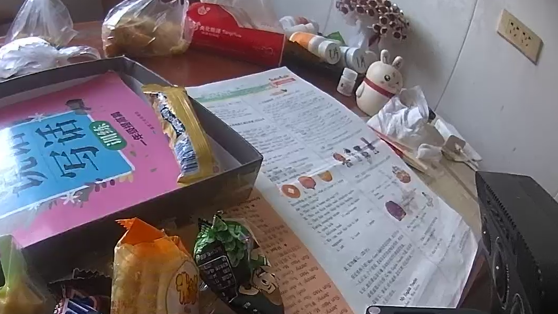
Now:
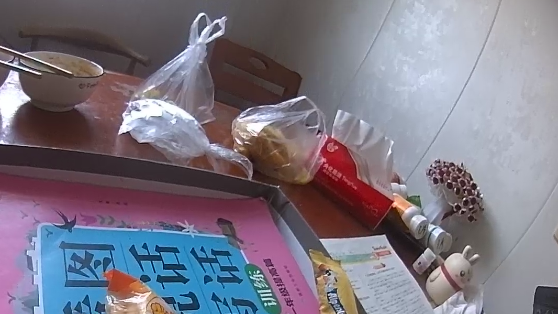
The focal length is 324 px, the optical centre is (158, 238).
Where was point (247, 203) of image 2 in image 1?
[98, 80]
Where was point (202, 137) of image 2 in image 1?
[50, 48]
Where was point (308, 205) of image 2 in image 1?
[188, 66]
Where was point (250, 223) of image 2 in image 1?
[100, 93]
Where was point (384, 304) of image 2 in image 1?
[287, 123]
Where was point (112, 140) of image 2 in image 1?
out of view
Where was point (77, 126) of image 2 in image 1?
out of view
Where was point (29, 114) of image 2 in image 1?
out of view
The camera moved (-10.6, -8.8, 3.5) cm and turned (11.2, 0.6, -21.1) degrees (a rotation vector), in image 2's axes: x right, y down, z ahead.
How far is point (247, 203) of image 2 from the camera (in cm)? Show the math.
Match in image 1: (98, 80)
Lens distortion: too large to triangulate
Depth by eye ≈ 32.0 cm
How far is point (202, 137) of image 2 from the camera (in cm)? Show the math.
Match in image 1: (50, 48)
Lens distortion: too large to triangulate
Depth by eye ≈ 34.5 cm
